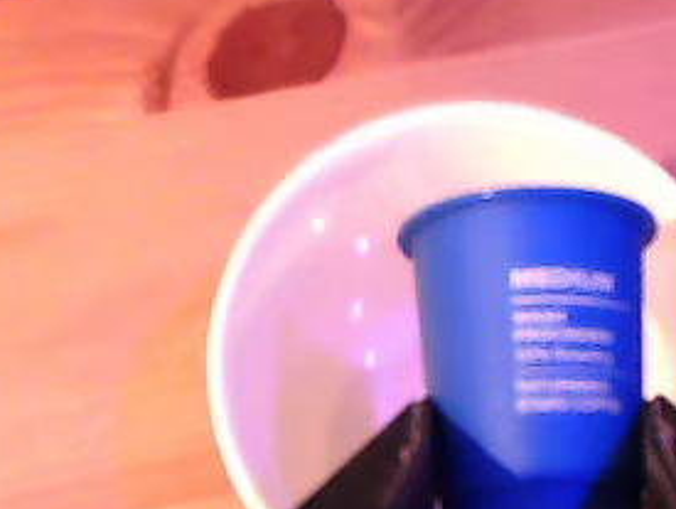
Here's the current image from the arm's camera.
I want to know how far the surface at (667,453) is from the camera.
I'd say 10.8cm.
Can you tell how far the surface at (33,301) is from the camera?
Roughly 25.6cm.
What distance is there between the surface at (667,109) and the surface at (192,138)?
It's about 11.5cm.
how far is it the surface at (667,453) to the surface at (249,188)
roughly 16.7cm
